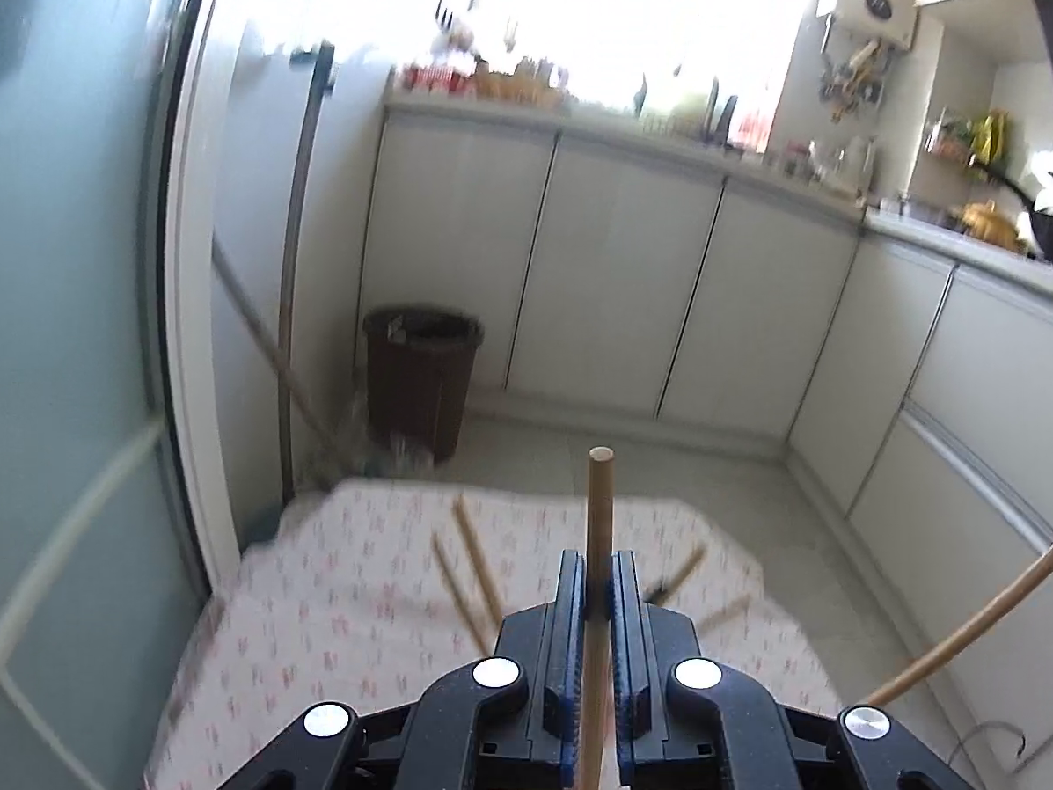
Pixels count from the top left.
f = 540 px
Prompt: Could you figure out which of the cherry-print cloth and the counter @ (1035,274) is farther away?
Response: The counter

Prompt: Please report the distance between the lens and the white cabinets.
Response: 1249 millimetres

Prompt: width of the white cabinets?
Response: 389 millimetres

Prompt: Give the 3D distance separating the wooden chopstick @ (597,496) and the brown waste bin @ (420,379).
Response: 963 millimetres

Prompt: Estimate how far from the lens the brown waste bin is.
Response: 1018 millimetres

